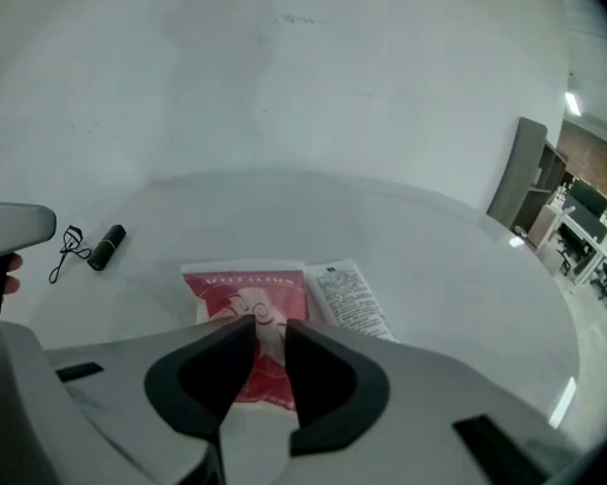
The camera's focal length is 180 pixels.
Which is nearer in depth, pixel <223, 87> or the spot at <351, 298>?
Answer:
the spot at <351, 298>
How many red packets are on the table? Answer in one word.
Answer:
One
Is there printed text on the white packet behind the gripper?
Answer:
Yes, the white packet has lines of dark printed text on it.
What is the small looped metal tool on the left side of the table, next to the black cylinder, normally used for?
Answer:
It looks like an eyelash curler, which is used to curl eyelashes.
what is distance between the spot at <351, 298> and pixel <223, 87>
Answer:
about 403 mm
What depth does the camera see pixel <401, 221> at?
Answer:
about 246 mm
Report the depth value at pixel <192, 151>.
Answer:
about 308 mm
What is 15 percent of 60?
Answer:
It is 9.
